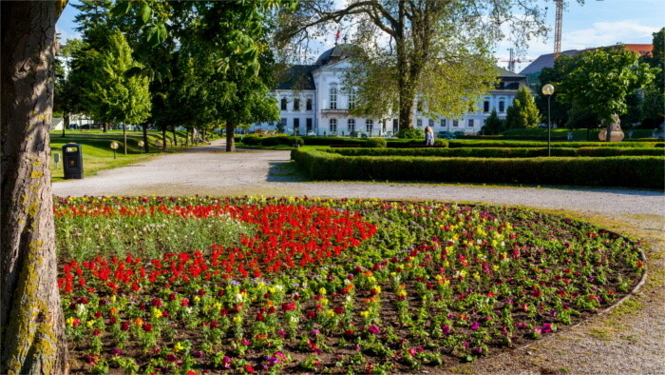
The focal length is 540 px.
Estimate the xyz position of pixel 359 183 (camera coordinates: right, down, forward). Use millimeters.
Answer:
(716, -113, 14273)

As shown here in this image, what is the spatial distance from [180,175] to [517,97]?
5336 centimetres

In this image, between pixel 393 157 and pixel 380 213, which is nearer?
pixel 380 213

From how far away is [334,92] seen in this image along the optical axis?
2790 inches

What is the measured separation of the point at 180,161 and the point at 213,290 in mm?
19049

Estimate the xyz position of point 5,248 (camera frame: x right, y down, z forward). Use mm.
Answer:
(-1880, 352, 3102)

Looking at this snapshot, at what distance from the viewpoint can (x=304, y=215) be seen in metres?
8.12

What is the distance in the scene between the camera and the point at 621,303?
4.75 m

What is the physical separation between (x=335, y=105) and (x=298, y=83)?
4523 cm

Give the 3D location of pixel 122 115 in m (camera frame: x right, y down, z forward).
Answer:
(-10.93, -3.72, 28.03)

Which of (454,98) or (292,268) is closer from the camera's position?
(292,268)

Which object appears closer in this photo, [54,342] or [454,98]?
[54,342]

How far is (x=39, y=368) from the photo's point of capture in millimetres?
3102

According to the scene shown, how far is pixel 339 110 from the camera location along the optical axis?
7088 centimetres

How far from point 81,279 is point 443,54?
70.3ft

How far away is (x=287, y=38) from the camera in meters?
23.8

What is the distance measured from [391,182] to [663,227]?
24.4 ft

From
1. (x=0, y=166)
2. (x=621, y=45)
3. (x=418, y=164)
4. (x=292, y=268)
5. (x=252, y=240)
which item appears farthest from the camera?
(x=621, y=45)

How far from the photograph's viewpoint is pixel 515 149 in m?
18.8

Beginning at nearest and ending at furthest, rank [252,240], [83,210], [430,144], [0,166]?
[0,166] → [252,240] → [83,210] → [430,144]

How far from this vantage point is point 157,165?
2067 centimetres

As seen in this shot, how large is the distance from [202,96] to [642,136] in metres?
38.7

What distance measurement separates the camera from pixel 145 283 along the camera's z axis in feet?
16.2
